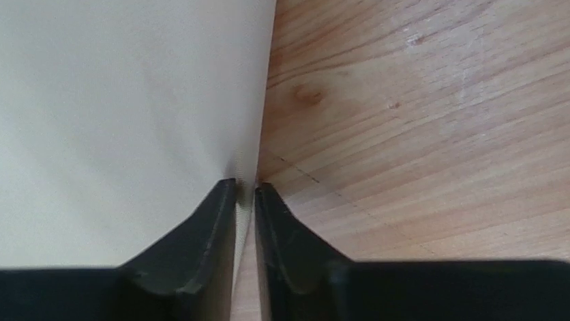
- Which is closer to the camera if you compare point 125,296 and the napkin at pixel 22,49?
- point 125,296
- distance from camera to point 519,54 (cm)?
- around 12.0 centimeters
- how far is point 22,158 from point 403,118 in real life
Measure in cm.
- around 13.5 centimeters
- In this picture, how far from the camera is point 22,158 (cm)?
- around 15.6 centimeters
